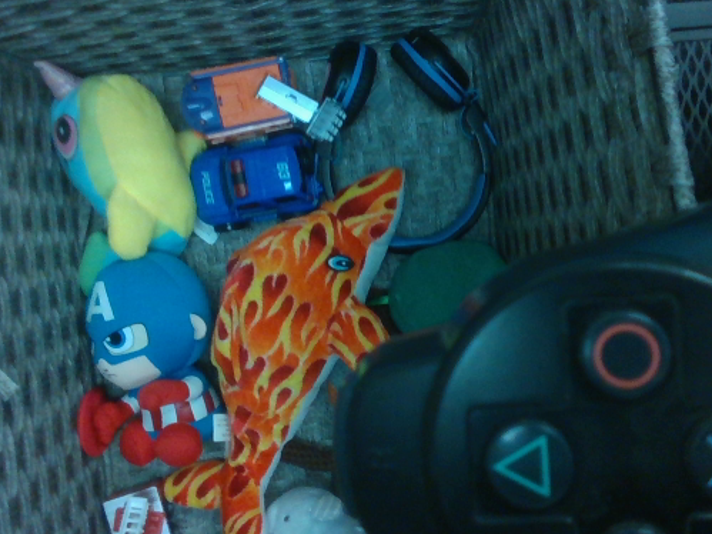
What's the as-the-crow-flies distance from the orange toy car @ column 234, row 100 to the basket @ column 577, row 80? In millimetres, please. Return JSON.
Answer: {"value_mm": 289}
distance the blue toy car @ column 251, row 179 and the point at column 123, row 243
In millimetres, please. Return JSON.
Answer: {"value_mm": 103}
I'm trying to figure out how much farther back the orange toy car @ column 234, row 100 is than the basket @ column 577, row 80. Any idea? In millimetres, please. Return JSON.
Answer: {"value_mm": 203}
What's the z-distance of the orange flame-patterned plush fish @ column 298, row 337 from the camera? In millimetres, please. Return JSON.
Answer: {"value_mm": 625}
Quick one: depth of the blue toy car @ column 251, row 179? In millimetres, please. Return JSON.
Answer: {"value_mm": 649}
For my depth test, please say which of the point at column 257, row 436 and the point at column 140, row 13 is the farther object. Return JSON.
Answer: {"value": "point at column 257, row 436"}
